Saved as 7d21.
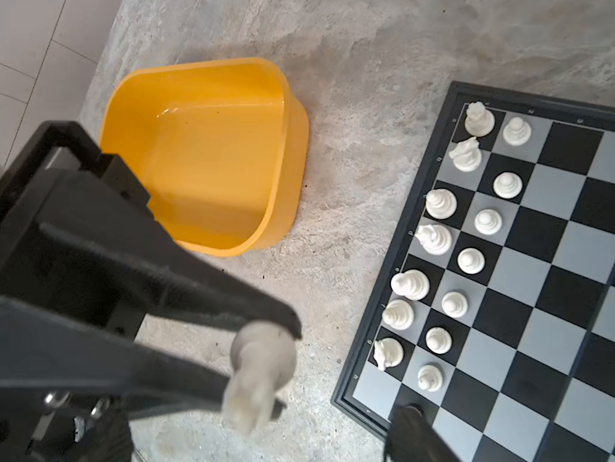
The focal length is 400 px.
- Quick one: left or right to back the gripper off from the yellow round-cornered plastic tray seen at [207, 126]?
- Right.
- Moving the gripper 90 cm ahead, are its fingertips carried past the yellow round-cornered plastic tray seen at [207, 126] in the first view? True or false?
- True.
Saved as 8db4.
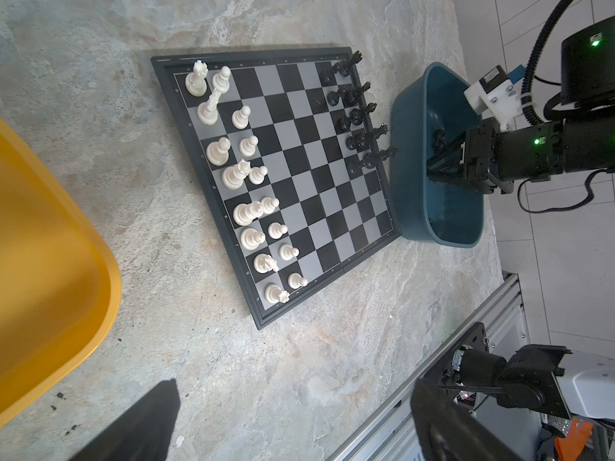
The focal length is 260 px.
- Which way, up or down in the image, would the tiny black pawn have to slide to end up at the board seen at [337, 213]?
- Down.
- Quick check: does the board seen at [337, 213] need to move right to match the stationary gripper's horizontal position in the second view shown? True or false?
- False.
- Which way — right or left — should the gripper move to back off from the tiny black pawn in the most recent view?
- Left.
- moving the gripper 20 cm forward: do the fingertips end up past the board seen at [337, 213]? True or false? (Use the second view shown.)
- False.
